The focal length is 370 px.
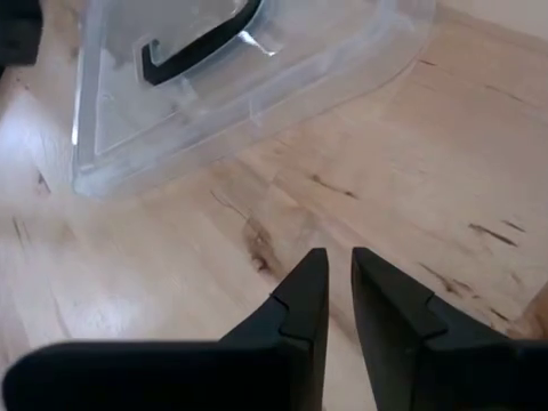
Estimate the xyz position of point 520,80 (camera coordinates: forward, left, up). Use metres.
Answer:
(0.122, -0.086, 0.044)

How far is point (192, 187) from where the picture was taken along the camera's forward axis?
0.218 meters

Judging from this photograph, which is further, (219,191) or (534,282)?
(219,191)

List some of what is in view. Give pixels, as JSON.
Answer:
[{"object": "clear lid", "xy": [228, 93]}]

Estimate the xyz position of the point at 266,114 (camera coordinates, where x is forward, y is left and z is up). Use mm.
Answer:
(193, 3, 47)

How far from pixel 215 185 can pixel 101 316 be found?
12.3cm

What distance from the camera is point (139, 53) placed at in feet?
0.943

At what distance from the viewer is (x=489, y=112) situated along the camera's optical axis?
0.415 ft

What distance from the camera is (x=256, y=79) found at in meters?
0.203

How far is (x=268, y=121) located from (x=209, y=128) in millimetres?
44

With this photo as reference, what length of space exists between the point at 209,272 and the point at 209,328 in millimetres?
28

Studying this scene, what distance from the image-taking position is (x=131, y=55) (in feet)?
0.964

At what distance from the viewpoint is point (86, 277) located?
27.0cm

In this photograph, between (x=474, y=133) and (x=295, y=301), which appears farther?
(x=474, y=133)

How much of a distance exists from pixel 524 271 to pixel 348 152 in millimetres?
81

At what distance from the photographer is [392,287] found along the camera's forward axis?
0.077 metres

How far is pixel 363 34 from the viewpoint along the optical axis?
6.54 inches

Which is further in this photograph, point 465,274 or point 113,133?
point 113,133
